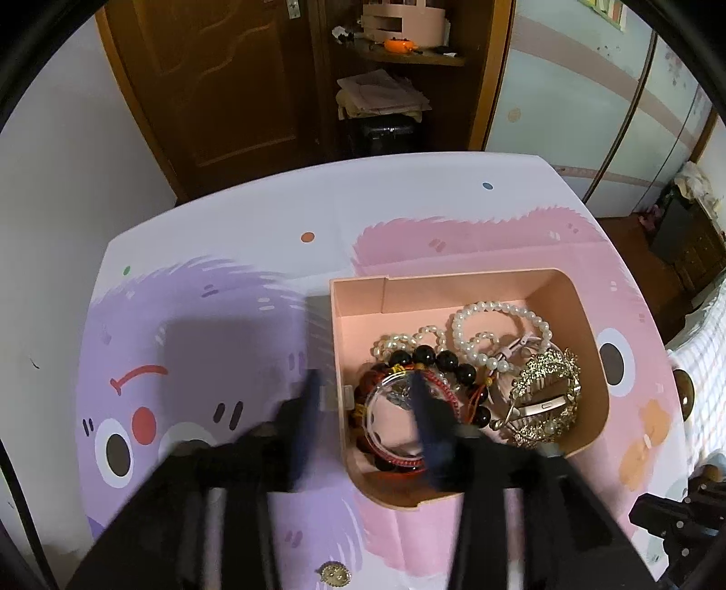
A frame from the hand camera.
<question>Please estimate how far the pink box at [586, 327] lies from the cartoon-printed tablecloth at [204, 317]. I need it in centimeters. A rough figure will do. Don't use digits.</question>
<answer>Thirty centimetres</answer>
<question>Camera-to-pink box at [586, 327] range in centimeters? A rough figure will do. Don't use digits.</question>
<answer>Fifteen centimetres</answer>
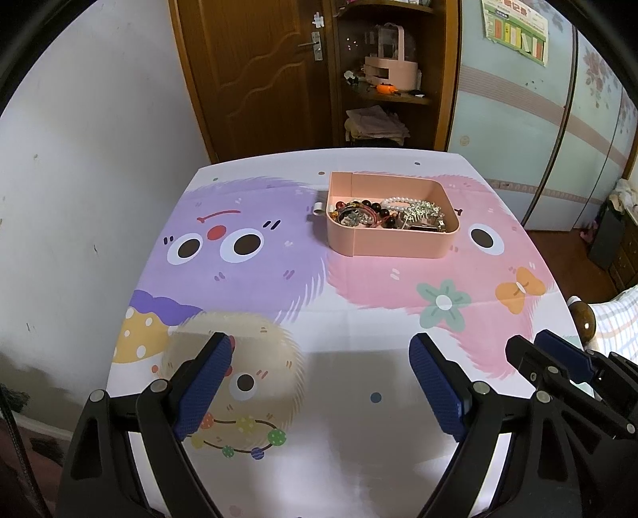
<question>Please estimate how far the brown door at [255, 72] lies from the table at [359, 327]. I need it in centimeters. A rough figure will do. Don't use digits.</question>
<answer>One hundred fifty-one centimetres</answer>
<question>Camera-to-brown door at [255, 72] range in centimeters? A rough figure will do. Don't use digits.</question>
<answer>One hundred five centimetres</answer>
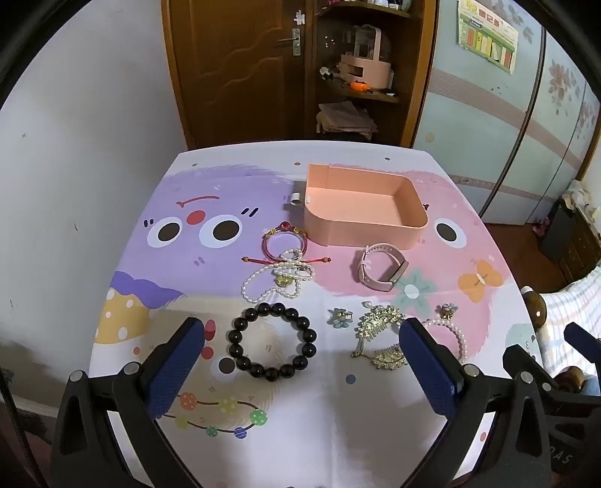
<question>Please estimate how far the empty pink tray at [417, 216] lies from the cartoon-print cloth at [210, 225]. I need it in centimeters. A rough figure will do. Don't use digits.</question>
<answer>Thirty-one centimetres</answer>
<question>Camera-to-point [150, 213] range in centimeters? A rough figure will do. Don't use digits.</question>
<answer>Thirty-six centimetres</answer>
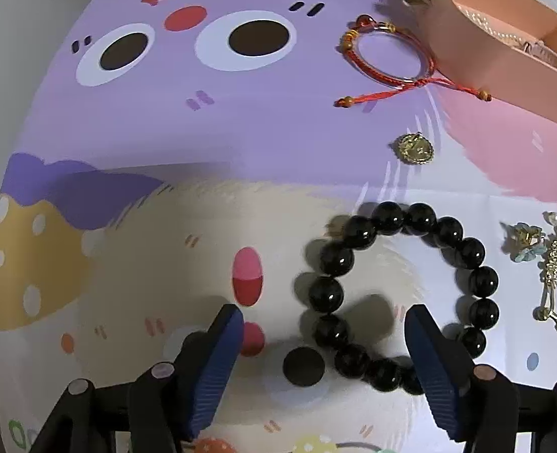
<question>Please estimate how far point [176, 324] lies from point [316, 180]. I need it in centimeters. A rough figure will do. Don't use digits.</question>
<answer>Nine centimetres</answer>
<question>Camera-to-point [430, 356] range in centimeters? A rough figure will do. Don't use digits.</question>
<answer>Eight centimetres</answer>
